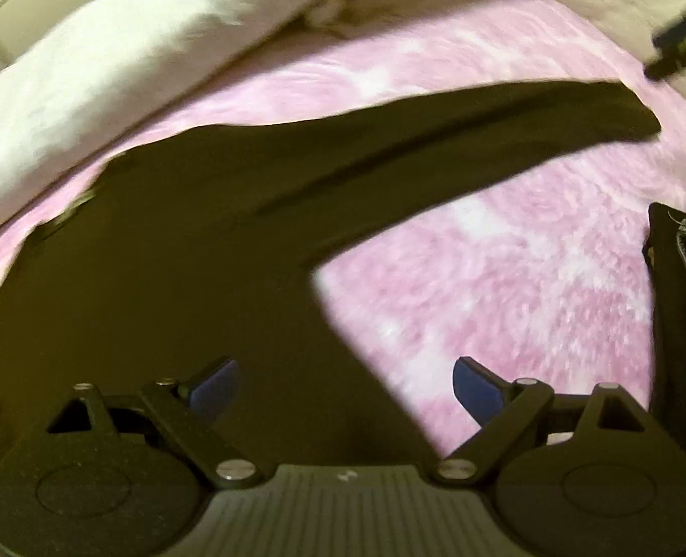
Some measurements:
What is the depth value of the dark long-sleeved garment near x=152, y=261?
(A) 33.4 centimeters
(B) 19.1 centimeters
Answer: (A) 33.4 centimeters
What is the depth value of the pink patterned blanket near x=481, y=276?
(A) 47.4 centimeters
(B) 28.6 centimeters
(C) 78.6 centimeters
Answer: (B) 28.6 centimeters
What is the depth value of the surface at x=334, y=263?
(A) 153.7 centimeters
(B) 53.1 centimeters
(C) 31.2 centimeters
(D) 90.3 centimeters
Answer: (C) 31.2 centimeters
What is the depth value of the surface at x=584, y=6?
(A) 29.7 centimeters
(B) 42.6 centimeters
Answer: (B) 42.6 centimeters
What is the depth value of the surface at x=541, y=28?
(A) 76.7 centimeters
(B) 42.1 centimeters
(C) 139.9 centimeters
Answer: (B) 42.1 centimeters
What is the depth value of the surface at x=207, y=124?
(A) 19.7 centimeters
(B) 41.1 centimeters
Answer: (B) 41.1 centimeters
